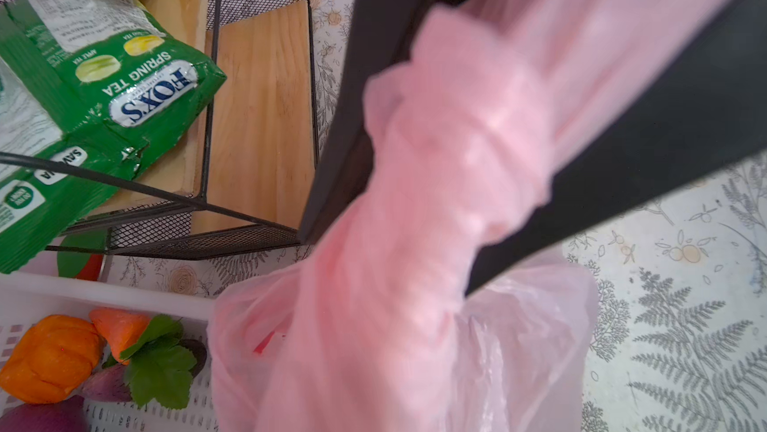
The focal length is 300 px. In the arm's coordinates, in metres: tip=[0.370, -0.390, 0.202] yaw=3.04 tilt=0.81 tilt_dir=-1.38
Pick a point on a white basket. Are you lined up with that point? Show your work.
White basket: pixel (99, 290)
Where the gripper would land if it went straight down: (429, 311)
Error right in the image ≈ -0.244 m
Error up in the image ≈ 0.019 m
Image right, in the arm's axes = (cos(yaw), sin(yaw)) = (cos(3.04), sin(3.04)) = (-0.995, 0.101)
Image up, in the arm's axes = (-sin(yaw), cos(yaw)) = (-0.101, -0.995)
Move = error right × image right + error up × image up = -0.244 × (-0.995, 0.101) + 0.019 × (-0.101, -0.995) = (0.241, -0.044) m
Goal = tip + move = (0.370, -0.390) + (0.241, -0.044) = (0.611, -0.434) m
Length of the move = √(0.241² + (-0.044)²) = 0.245 m
Lined up (within 0.02 m)? 0.245 ≥ 0.02, so no
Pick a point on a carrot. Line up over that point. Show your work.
Carrot: pixel (116, 327)
Where the gripper would land if it went straight down: (429, 311)
Error right in the image ≈ -0.274 m
Error up in the image ≈ -0.012 m
Image right, in the arm's axes = (cos(yaw), sin(yaw)) = (cos(3.04), sin(3.04)) = (-0.995, 0.101)
Image up, in the arm's axes = (-sin(yaw), cos(yaw)) = (-0.101, -0.995)
Move = error right × image right + error up × image up = -0.274 × (-0.995, 0.101) + (-0.012) × (-0.101, -0.995) = (0.274, -0.016) m
Goal = tip + move = (0.370, -0.390) + (0.274, -0.016) = (0.644, -0.406) m
Length of the move = √(0.274² + (-0.016)²) = 0.274 m
Lined up before the move (within 0.02 m)? 0.274 ≥ 0.02, so no
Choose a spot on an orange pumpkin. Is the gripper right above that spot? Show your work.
Orange pumpkin: pixel (48, 358)
Where the gripper would land if it went straight down: (429, 311)
Error right in the image ≈ -0.345 m
Error up in the image ≈ -0.038 m
Image right, in the arm's axes = (cos(yaw), sin(yaw)) = (cos(3.04), sin(3.04)) = (-0.995, 0.101)
Image up, in the arm's axes = (-sin(yaw), cos(yaw)) = (-0.101, -0.995)
Move = error right × image right + error up × image up = -0.345 × (-0.995, 0.101) + (-0.038) × (-0.101, -0.995) = (0.347, 0.003) m
Goal = tip + move = (0.370, -0.390) + (0.347, 0.003) = (0.717, -0.387) m
Length of the move = √(0.347² + 0.003²) = 0.347 m
Lined up (within 0.02 m)? 0.347 ≥ 0.02, so no
